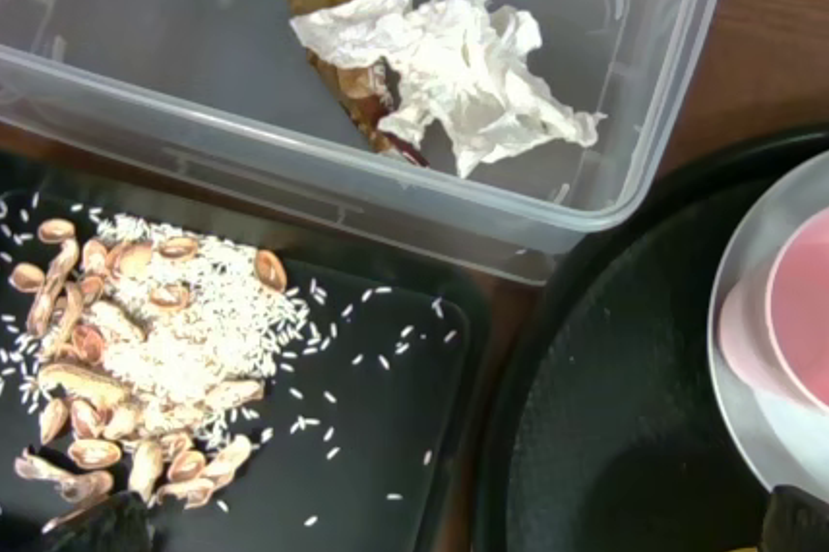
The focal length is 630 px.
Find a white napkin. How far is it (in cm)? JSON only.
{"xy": [454, 47], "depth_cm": 26.9}
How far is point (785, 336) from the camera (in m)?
0.22
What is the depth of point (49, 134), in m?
0.31
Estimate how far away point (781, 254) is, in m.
0.21
